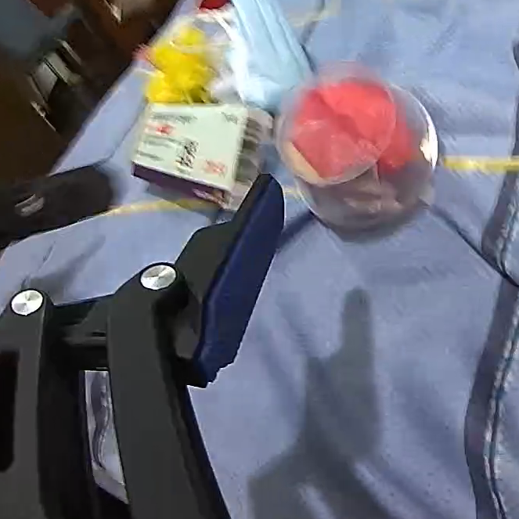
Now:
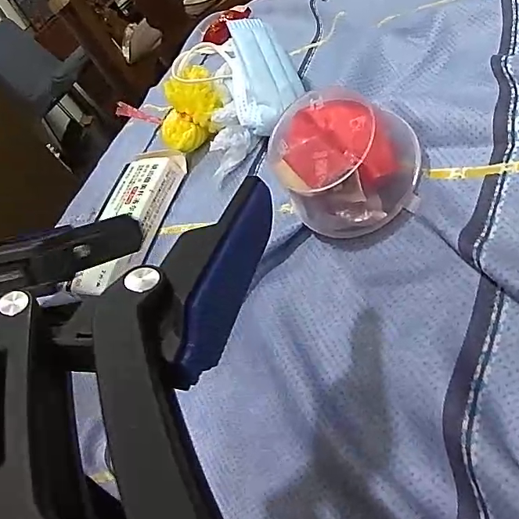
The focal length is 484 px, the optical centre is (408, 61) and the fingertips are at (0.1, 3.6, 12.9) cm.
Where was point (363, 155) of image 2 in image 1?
[382, 145]
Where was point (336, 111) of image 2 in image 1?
[350, 93]
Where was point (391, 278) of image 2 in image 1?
[406, 275]
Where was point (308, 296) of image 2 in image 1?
[315, 288]
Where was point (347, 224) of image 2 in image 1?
[357, 213]
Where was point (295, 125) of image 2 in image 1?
[305, 106]
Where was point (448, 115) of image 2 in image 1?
[465, 101]
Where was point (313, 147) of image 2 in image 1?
[325, 132]
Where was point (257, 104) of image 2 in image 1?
[260, 78]
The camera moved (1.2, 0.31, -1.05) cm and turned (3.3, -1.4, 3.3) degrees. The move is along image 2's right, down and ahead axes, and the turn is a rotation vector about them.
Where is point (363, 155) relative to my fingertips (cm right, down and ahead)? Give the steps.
Match in image 1: (382, 145)
Lens distortion: small
Without the rotation = (382, 145) rotated by (-3.3, 1.4, -3.3) degrees = (399, 175)
Shift in x = 399 - 363 = 36 px
Pixels from centre = 399 - 408 = -9 px
Depth = (focal length * move right - pixels from centre * move ahead) / shift = (484 * 1.2 - (-9) * (-1.05)) / 36 = (580.8 - 9.45) / 36 = 571.35 / 36 = 15.9 cm
Right of the camera = (x - centre x) * depth / focal length = (363 - 408) * 15.9 / 484 = -1.5 cm
Down from the camera = (y - centre y) * depth / focal length = (155 - 61) * 15.9 / 484 = 3.1 cm
Offset = (right, down, depth) - fingertips = (-1.5, 3.1, 15.9) - (0.1, 3.6, 12.9) = (-1.6, -0.5, 3.0) cm
Would closing now pinch that exact spot? no
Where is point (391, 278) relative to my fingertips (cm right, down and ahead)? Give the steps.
Match in image 1: (406, 275)
Lens distortion: large, but it has little effect on this depth
Without the rotation = (406, 275) rotated by (-3.3, 1.4, -3.3) degrees = (431, 309)
Shift in x = 431 - 391 = 40 px
Pixels from centre = 431 - 408 = 23 px
Depth = (focal length * move right - pixels from centre * move ahead) / shift = (484 * 1.2 - 23 * (-1.05)) / 40 = (580.8 - (-24.15)) / 40 = 604.95 / 40 = 15.1 cm
Right of the camera ~ -0.6 cm
Down from the camera ~ 7.3 cm
Offset = (right, down, depth) - fingertips = (-0.6, 7.3, 15.1) - (0.1, 3.6, 12.9) = (-0.7, 3.7, 2.2) cm
Would closing now pinch that exact spot? no
